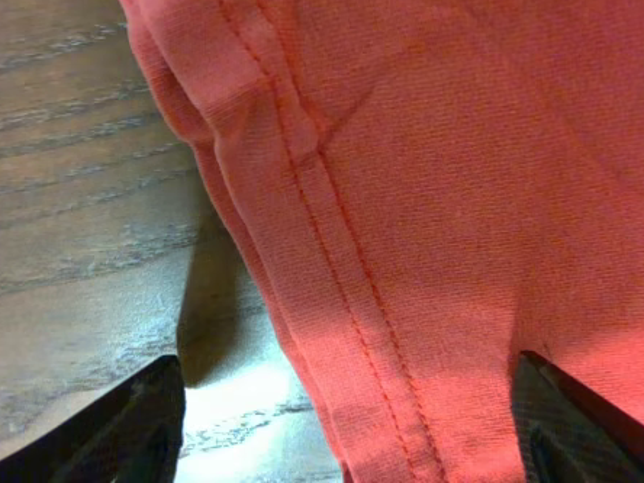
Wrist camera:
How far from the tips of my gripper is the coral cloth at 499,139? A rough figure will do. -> My estimate: 0.06 meters.
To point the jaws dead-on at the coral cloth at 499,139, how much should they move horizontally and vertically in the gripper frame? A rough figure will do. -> Move the gripper 0.03 meters right and 0.05 meters up.
